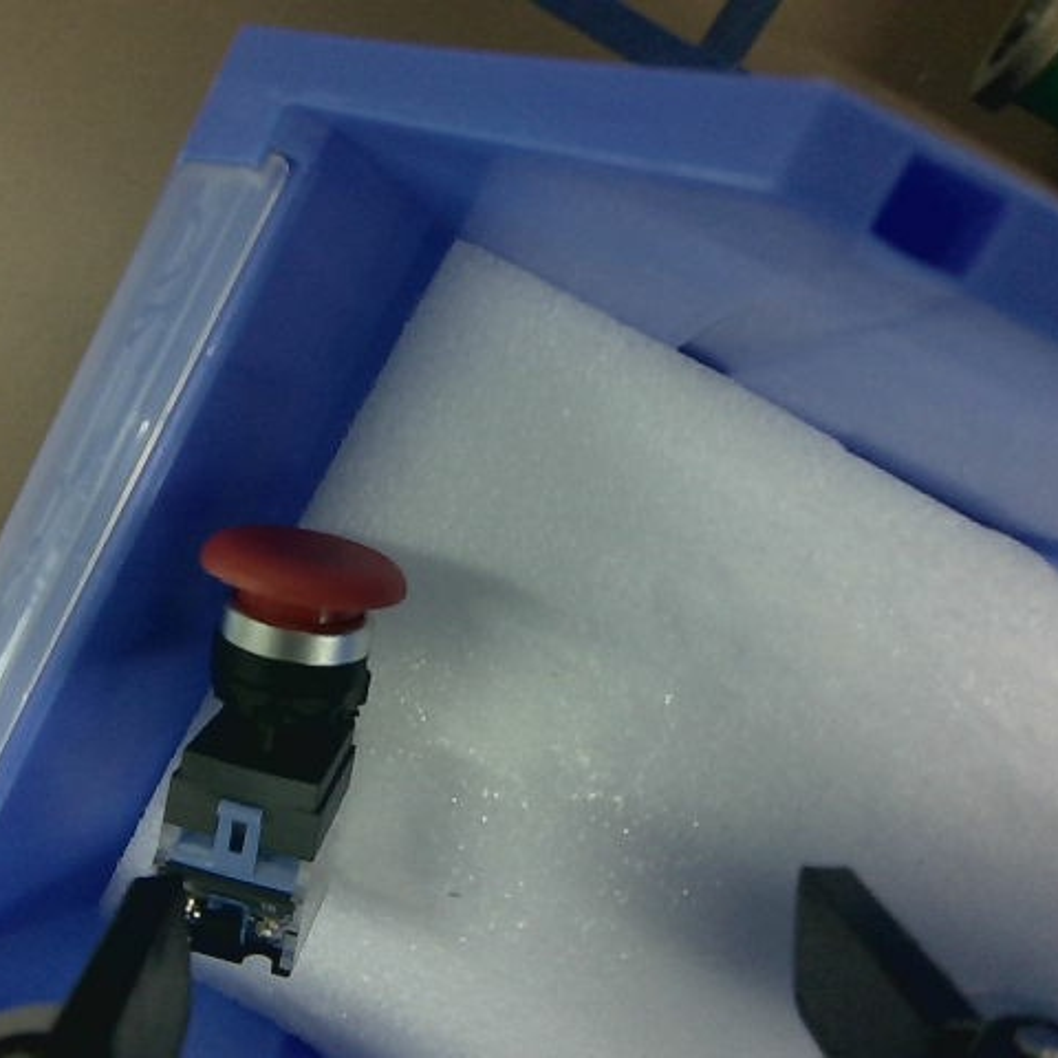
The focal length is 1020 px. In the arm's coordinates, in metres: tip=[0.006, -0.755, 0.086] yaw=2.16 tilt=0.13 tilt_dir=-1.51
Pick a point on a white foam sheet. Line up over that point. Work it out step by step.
White foam sheet: at (695, 660)
Where the gripper would land: (494, 791)
Offset right in the image ≈ 0.041 m
Offset up in the image ≈ 0.028 m
Image right, in the arm's axes = (cos(yaw), sin(yaw)) = (cos(2.16), sin(2.16)) = (-0.556, 0.831)
Image up, in the arm's axes = (-sin(yaw), cos(yaw)) = (-0.831, -0.556)
Move = offset right × image right + offset up × image up = 0.041 × (-0.556, 0.831) + 0.028 × (-0.831, -0.556) = (-0.046, 0.019) m
Target = tip + move = (0.006, -0.755) + (-0.046, 0.019) = (-0.040, -0.736) m
Length of the move = √((-0.046)² + 0.019²) = 0.050 m
Lined up before the move (within 0.02 m)? 0.050 ≥ 0.02, so no
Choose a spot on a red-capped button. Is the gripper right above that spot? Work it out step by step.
Red-capped button: at (298, 578)
Where the gripper would land: (494, 791)
Offset right in the image ≈ -0.032 m
Offset up in the image ≈ 0.049 m
Image right, in the arm's axes = (cos(yaw), sin(yaw)) = (cos(2.16), sin(2.16)) = (-0.556, 0.831)
Image up, in the arm's axes = (-sin(yaw), cos(yaw)) = (-0.831, -0.556)
Move = offset right × image right + offset up × image up = -0.032 × (-0.556, 0.831) + 0.049 × (-0.831, -0.556) = (-0.023, -0.054) m
Target = tip + move = (0.006, -0.755) + (-0.023, -0.054) = (-0.017, -0.809) m
Length of the move = √((-0.023)² + (-0.054)²) = 0.059 m
Lined up (within 0.02 m)? 0.059 ≥ 0.02, so no
